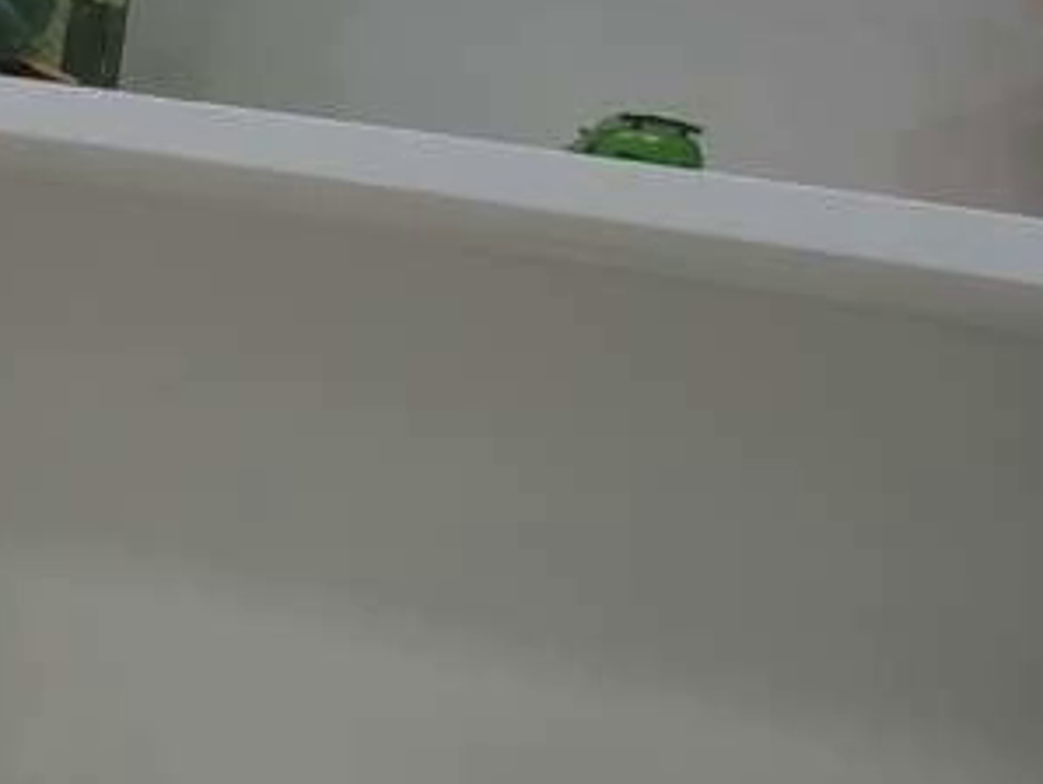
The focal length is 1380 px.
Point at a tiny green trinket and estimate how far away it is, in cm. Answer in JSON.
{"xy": [680, 138], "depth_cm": 45.4}
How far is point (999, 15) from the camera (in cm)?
58.3
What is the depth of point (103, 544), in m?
0.717
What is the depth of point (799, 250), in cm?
40.0
